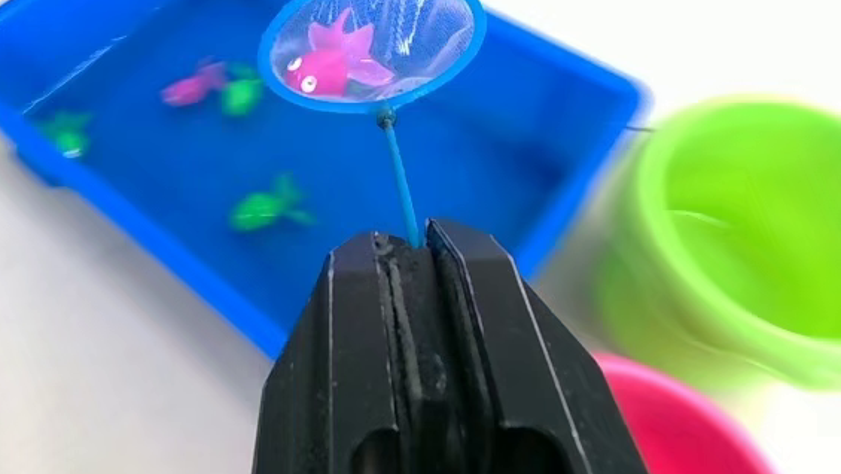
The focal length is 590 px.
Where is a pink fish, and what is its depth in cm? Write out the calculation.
Pixel: (340, 58)
Opposite edges: (287, 80), (372, 44)
Span in the image = √((372 − 287)² + (80 − 44)²) = 92 px
True span ≈ 3.1 cm
Distance from the camera = focal length × true span / span in the image = 590 × 3.1 / 92 = 19.9 cm
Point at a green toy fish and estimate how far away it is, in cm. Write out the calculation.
Pixel: (240, 94)
Opposite edges: (222, 90), (261, 90)
Span in the image = 261 − 222 = 39 px
True span ≈ 2.1 cm
Distance from the camera = focal length × true span / span in the image = 590 × 2.1 / 39 = 31.8 cm
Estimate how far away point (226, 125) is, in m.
0.308
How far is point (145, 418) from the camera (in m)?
0.245
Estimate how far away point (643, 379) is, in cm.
18.3
